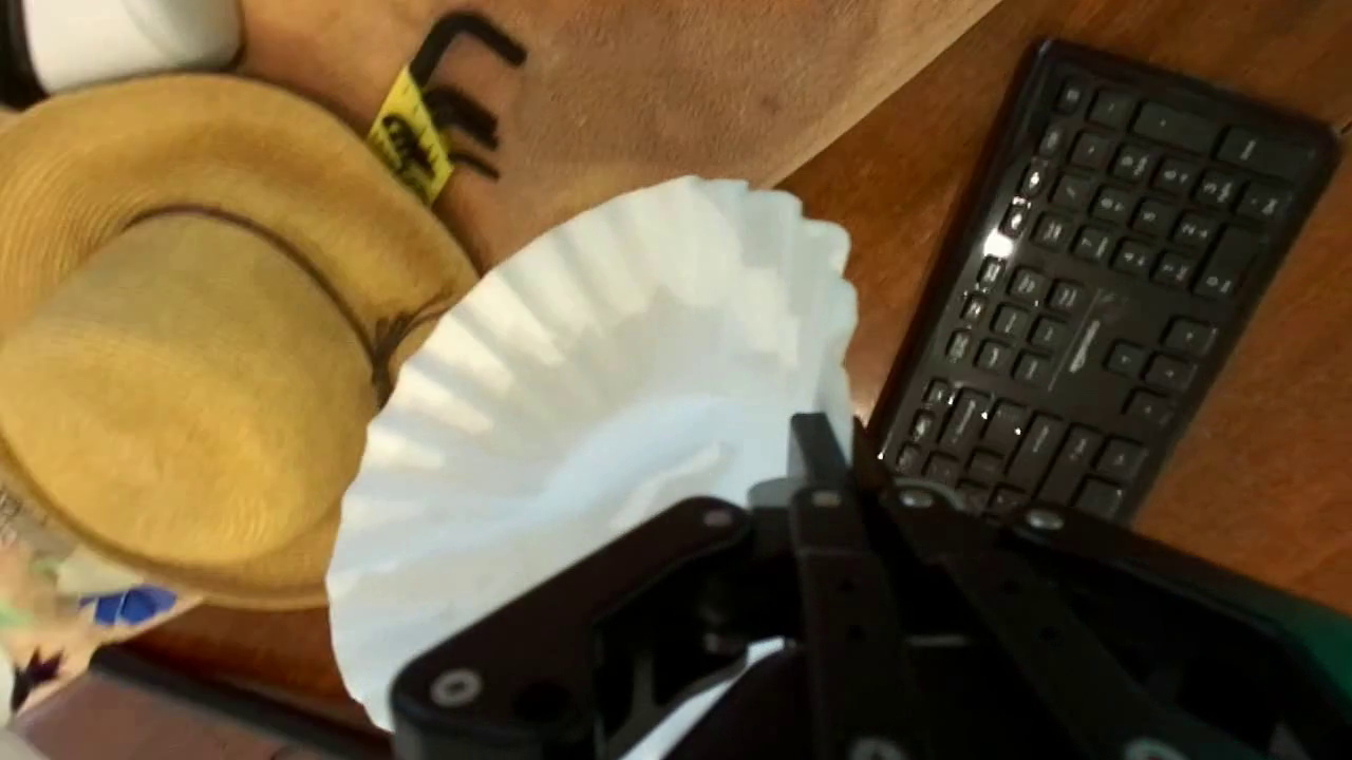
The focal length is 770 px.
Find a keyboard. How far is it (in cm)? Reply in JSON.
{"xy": [1143, 196], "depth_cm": 34.8}
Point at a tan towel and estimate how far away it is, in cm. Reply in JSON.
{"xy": [669, 88], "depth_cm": 39.1}
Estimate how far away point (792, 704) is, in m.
0.085
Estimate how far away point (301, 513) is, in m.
0.404
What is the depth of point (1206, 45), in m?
0.342
